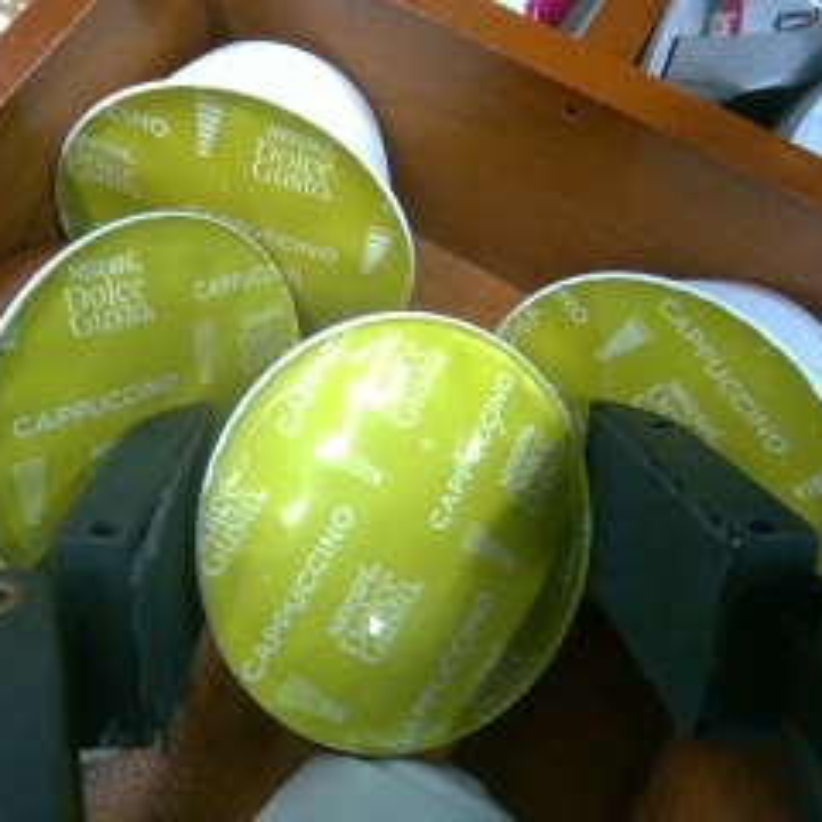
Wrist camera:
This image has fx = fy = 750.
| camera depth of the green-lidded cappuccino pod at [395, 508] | 0.080m |
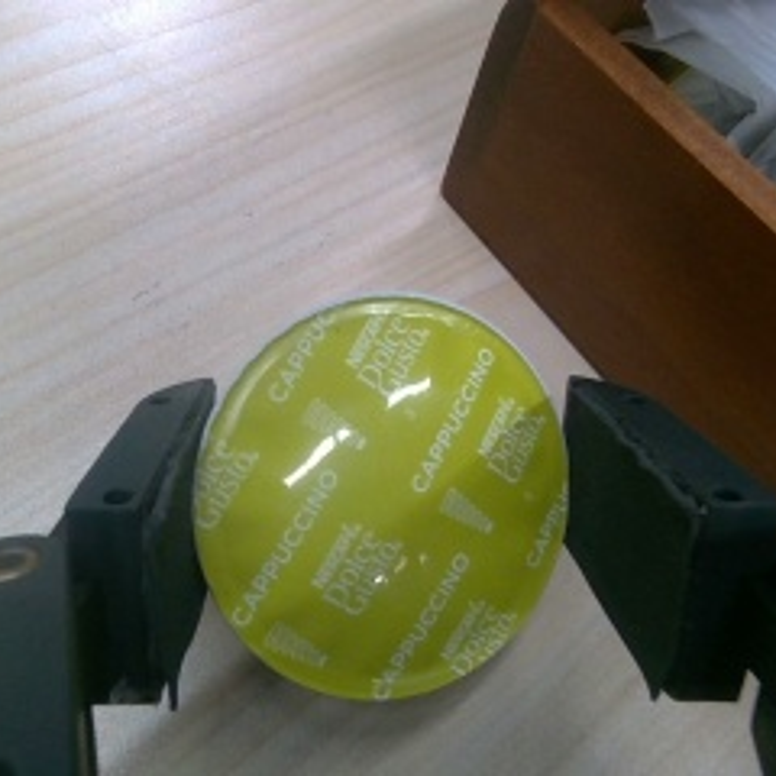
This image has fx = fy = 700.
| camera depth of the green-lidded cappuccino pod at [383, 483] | 0.082m |
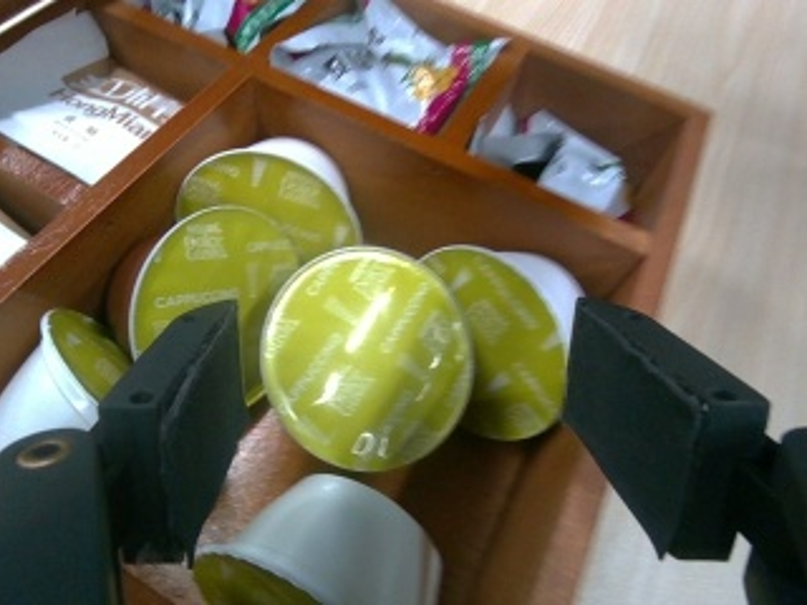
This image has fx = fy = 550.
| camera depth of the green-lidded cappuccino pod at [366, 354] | 0.128m |
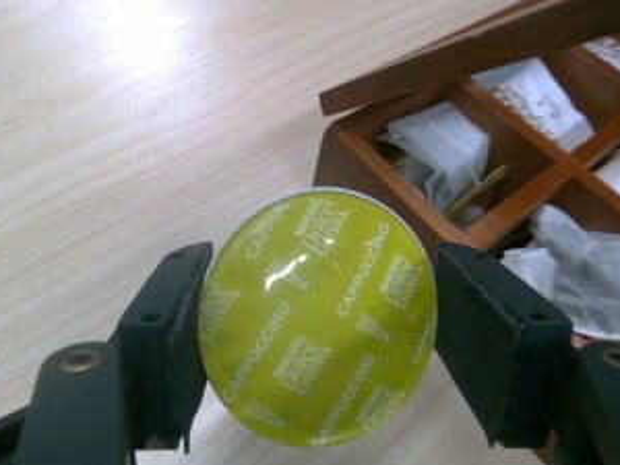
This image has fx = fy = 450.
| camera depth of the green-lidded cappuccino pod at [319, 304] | 0.082m |
